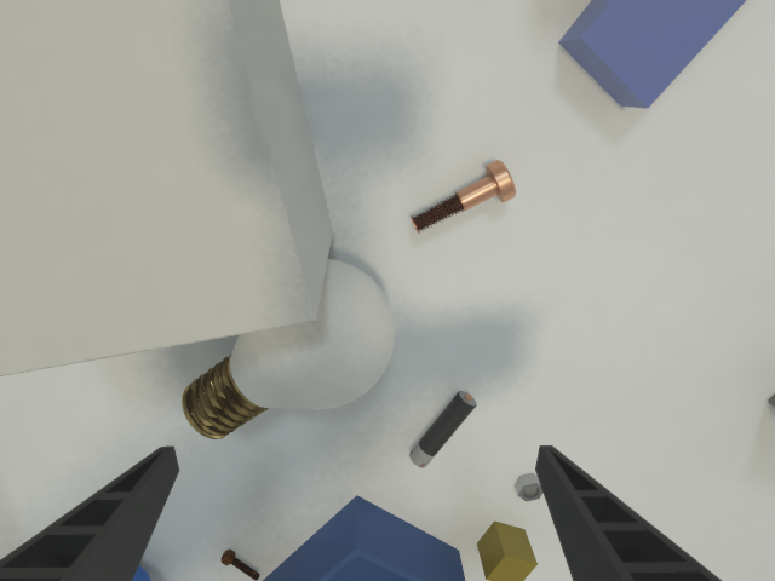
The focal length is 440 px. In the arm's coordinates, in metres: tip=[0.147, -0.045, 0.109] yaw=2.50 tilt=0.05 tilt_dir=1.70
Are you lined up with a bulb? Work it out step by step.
Bulb: pixel (299, 358)
Going straight down, the gripper lands at: (359, 362)
Offset right in the image ≈ -0.018 m
Offset up in the image ≈ 0.004 m
Image right, in the arm's axes = (cos(yaw), sin(yaw)) = (cos(2.50), sin(2.50)) = (-0.801, 0.598)
Image up, in the arm's axes = (-sin(yaw), cos(yaw)) = (-0.598, -0.801)
Move = offset right * image right + offset up * image up = -0.018 * (-0.801, 0.598) + 0.004 * (-0.598, -0.801) = (0.012, -0.014) m
Target = tip + move = (0.147, -0.045) + (0.012, -0.014) = (0.159, -0.059) m
Length of the move = sqrt(0.012^2 + (-0.014)^2) = 0.018 m
Lined up (within 0.02 m)? 0.018 < 0.02, so yes
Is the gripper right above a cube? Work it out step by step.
Cube: pixel (506, 553)
Going straight down, the gripper lands at: (359, 362)
Offset right in the image ≈ 0.078 m
Offset up in the image ≈ -0.146 m
Image right, in the arm's axes = (cos(yaw), sin(yaw)) = (cos(2.50), sin(2.50)) = (-0.801, 0.598)
Image up, in the arm's axes = (-sin(yaw), cos(yaw)) = (-0.598, -0.801)
Move = offset right * image right + offset up * image up = 0.078 * (-0.801, 0.598) + (-0.146) * (-0.598, -0.801) = (0.025, 0.164) m
Target = tip + move = (0.147, -0.045) + (0.025, 0.164) = (0.172, 0.119) m
Length of the move = sqrt(0.025^2 + 0.164^2) = 0.166 m
Lined up (within 0.02 m)? 0.166 >= 0.02, so no
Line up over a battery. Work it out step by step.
Battery: pixel (442, 429)
Going straight down, the gripper lands at: (359, 362)
Offset right in the image ≈ 0.039 m
Offset up in the image ≈ -0.067 m
Image right, in the arm's axes = (cos(yaw), sin(yaw)) = (cos(2.50), sin(2.50)) = (-0.801, 0.598)
Image up, in the arm's axes = (-sin(yaw), cos(yaw)) = (-0.598, -0.801)
Move = offset right * image right + offset up * image up = 0.039 * (-0.801, 0.598) + (-0.067) * (-0.598, -0.801) = (0.009, 0.077) m
Target = tip + move = (0.147, -0.045) + (0.009, 0.077) = (0.156, 0.032) m
Length of the move = sqrt(0.009^2 + 0.077^2) = 0.078 m
Already lined up (within 0.02 m)? 0.078 >= 0.02, so no
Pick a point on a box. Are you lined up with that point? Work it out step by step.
Box: pixel (151, 178)
Going straight down, the gripper lands at: (359, 362)
Offset right in the image ≈ -0.042 m
Offset up in the image ≈ 0.062 m
Image right, in the arm's axes = (cos(yaw), sin(yaw)) = (cos(2.50), sin(2.50)) = (-0.801, 0.598)
Image up, in the arm's axes = (-sin(yaw), cos(yaw)) = (-0.598, -0.801)
Move = offset right * image right + offset up * image up = -0.042 * (-0.801, 0.598) + 0.062 * (-0.598, -0.801) = (-0.003, -0.075) m
Target = tip + move = (0.147, -0.045) + (-0.003, -0.075) = (0.144, -0.120) m
Length of the move = sqrt((-0.003)^2 + (-0.075)^2) = 0.075 m
Lined up (within 0.02 m)? 0.075 >= 0.02, so no
